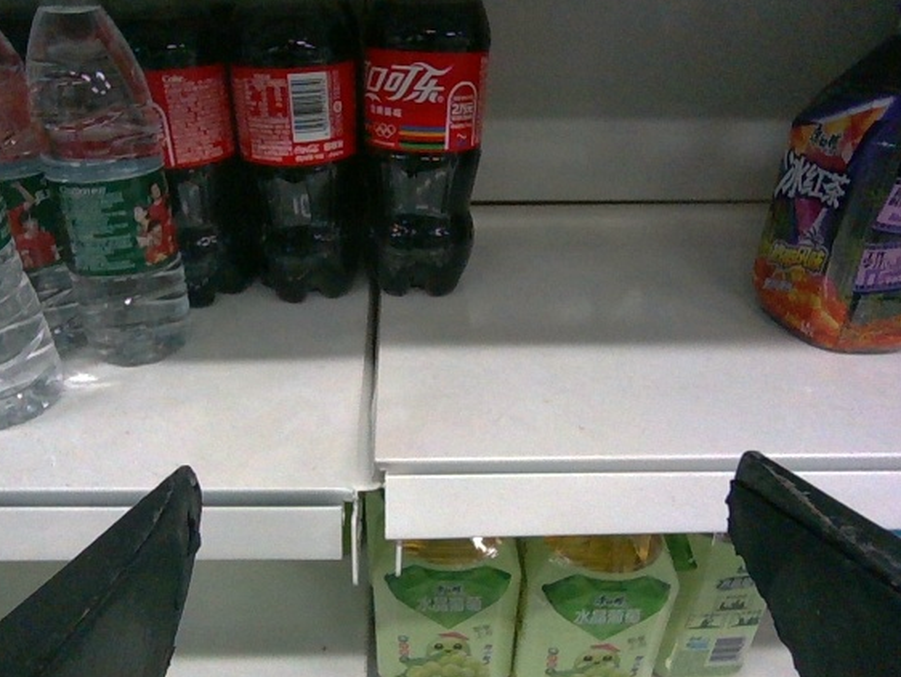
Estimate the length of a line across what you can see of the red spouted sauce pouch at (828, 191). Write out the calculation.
Physical size ≈ 15.2 cm
Edge pixels: (828, 87), (828, 348)
Size in the image = 348 − 87 = 261 px
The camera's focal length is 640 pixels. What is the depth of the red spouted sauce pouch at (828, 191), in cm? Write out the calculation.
Distance = focal length × physical size / size in the image = 640 × 15.2 / 261 = 37.3 cm
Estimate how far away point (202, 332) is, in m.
0.407
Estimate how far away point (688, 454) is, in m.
0.303
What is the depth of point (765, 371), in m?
0.362
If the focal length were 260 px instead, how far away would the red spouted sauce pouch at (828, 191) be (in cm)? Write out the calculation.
Distance = focal length × physical size / size in the image = 260 × 15.2 / 261 = 15.1 cm
